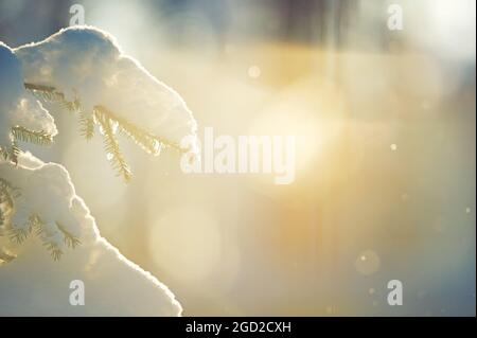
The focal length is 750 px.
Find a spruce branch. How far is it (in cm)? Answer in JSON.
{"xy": [113, 148], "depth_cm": 74.5}
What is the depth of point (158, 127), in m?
0.765
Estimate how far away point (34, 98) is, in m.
0.761
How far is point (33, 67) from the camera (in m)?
0.768
